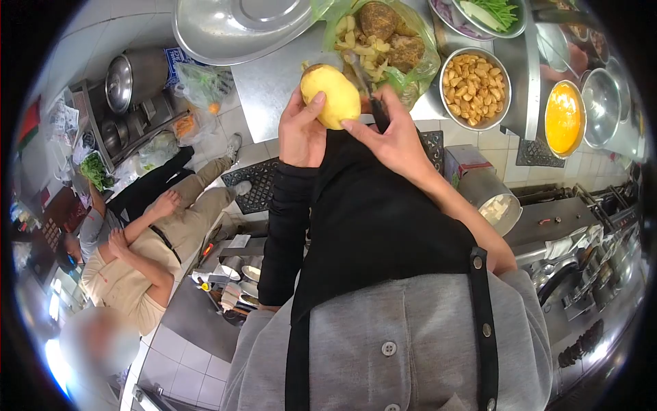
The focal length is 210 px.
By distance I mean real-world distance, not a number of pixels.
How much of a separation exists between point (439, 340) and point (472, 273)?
0.09 meters

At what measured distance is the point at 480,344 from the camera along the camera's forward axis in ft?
0.43

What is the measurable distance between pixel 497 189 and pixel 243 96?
108.2cm

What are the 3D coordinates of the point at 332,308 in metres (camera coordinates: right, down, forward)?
(-0.002, 0.098, 0.197)

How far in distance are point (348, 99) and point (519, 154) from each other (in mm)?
1718

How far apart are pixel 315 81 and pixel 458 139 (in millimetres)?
1331

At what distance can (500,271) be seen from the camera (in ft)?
0.93

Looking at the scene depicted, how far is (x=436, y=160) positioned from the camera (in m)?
1.33

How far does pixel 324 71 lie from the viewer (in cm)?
25.6

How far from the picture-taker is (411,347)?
5.57 inches

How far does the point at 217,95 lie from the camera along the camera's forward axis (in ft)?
3.33

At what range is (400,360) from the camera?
12.9 centimetres

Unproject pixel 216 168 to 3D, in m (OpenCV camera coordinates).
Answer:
(-0.834, -0.301, 1.310)

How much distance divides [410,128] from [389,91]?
0.195 feet

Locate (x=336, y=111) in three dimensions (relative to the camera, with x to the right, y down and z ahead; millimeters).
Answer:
(4, -139, 272)

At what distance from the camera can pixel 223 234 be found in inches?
67.37

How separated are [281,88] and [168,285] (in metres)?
0.89

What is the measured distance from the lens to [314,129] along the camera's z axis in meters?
0.32
